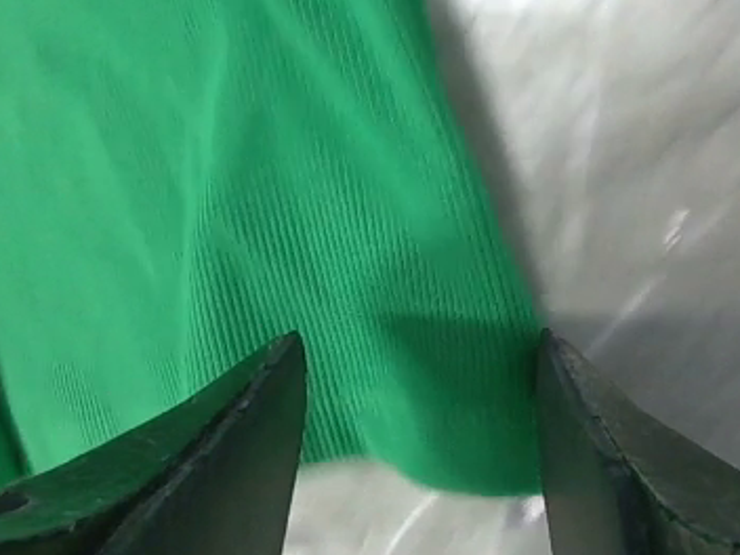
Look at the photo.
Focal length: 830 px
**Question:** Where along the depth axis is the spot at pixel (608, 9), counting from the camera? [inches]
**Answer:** I'd estimate 4.9 in.

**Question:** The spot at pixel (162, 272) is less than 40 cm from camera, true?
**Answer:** Yes.

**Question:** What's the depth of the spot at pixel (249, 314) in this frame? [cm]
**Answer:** Around 17.7 cm.

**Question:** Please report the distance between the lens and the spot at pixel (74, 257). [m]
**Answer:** That's 0.218 m.

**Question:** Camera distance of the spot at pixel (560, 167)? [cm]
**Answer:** Somewhere near 13.6 cm.

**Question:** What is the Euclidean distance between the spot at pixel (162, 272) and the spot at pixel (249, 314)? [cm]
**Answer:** That's roughly 3.3 cm.

